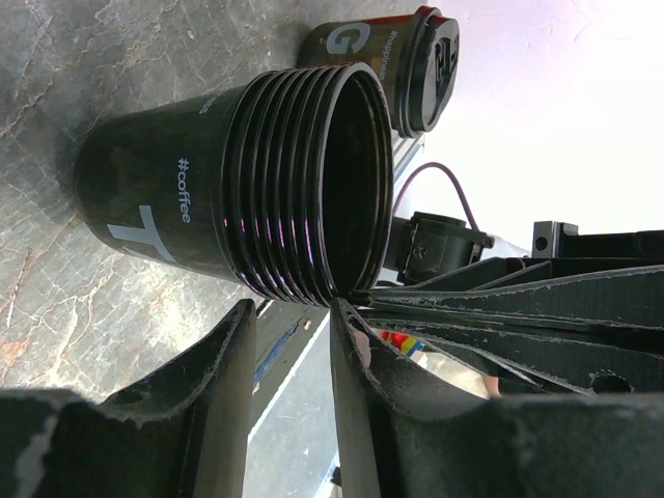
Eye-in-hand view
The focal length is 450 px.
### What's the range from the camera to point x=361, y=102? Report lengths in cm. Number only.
17.6

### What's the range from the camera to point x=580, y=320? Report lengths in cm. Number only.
14.1

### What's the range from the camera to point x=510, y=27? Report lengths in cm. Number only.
61.8

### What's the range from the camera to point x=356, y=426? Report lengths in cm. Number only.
8.1

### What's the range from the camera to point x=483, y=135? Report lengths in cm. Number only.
72.8

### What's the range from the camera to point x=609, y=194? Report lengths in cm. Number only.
70.4

